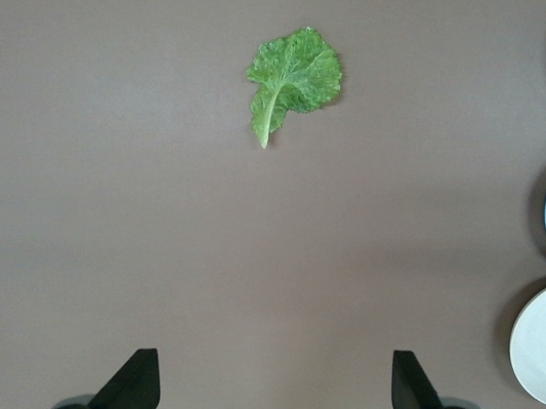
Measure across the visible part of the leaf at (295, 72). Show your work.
Real span ~ 13.7 cm
Edge pixels: (251, 105), (331, 47)
Span in the image = sqrt((331 - 251)**2 + (105 - 47)**2) = 99 px
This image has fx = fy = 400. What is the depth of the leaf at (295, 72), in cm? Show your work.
Depth = focal length * real span / span in the image = 400 * 13.7 / 99 = 55.4 cm
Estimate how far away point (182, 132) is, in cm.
58.9
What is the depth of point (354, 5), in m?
0.54
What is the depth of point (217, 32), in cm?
55.8
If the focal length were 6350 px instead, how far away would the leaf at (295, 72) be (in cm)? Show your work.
Depth = focal length * real span / span in the image = 6350 * 13.7 / 99 = 878.7 cm
